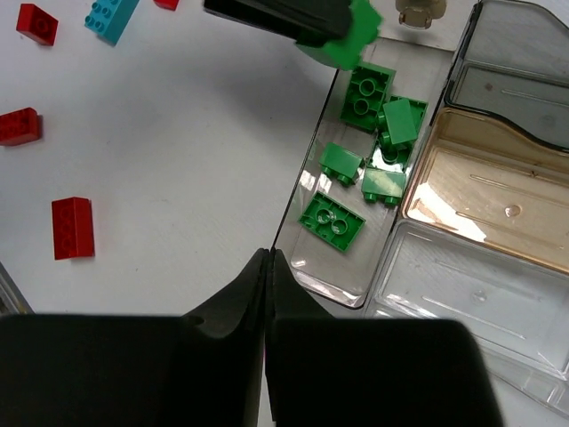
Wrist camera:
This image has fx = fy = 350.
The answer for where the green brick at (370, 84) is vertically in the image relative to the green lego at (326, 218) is up.
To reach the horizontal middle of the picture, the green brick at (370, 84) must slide left.
